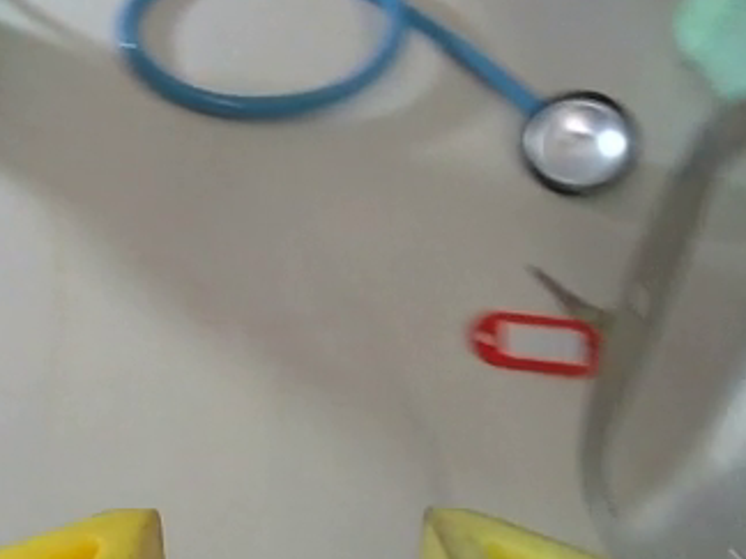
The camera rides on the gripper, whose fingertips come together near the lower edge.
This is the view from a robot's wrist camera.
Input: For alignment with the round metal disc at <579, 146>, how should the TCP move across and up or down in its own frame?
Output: It's 12.0 centimeters to the right and 6.5 centimeters down.
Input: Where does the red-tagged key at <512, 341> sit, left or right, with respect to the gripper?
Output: Right, that's it.
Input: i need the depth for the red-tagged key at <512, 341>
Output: Looks like 32.8 centimeters.
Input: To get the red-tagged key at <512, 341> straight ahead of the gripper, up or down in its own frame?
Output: For pointing at the red-tagged key at <512, 341>, the required vertical shift in the gripper's frame is down.
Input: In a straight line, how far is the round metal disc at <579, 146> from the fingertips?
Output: Something like 31.6 centimeters.
